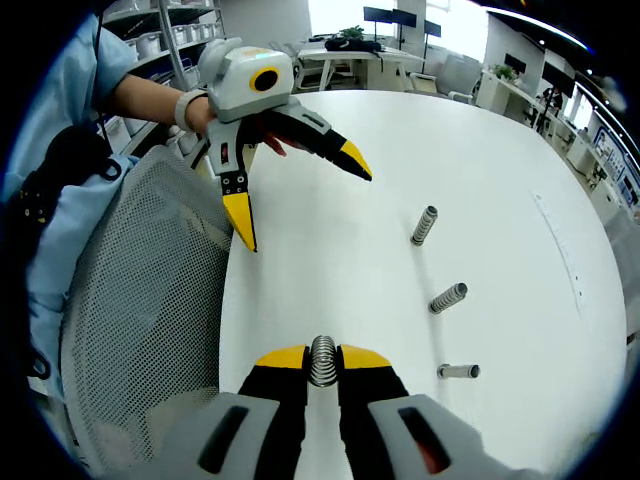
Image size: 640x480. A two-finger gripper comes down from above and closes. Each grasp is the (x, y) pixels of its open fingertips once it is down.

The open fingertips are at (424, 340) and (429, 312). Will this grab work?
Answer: No

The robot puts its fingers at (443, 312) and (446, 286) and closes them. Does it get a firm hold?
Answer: Yes

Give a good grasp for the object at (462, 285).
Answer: [[438, 284], [455, 315]]

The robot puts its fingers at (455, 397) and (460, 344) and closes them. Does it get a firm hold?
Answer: Yes

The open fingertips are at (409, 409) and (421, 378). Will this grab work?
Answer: No

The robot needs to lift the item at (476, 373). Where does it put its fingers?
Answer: [[456, 385], [457, 356]]

